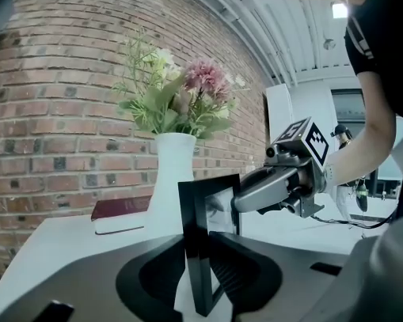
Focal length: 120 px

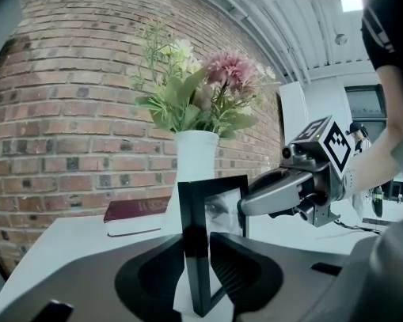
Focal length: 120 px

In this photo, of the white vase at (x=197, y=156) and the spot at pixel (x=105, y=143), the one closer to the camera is the white vase at (x=197, y=156).
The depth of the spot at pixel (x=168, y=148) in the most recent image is 0.462 m.
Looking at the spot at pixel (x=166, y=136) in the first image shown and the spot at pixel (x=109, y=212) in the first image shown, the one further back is the spot at pixel (x=109, y=212) in the first image shown.
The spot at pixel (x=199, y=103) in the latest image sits 0.132 m from the camera.
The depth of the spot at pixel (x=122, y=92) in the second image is 0.352 m.
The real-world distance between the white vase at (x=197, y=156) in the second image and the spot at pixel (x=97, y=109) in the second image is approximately 0.409 m.
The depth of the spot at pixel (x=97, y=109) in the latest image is 0.301 m.
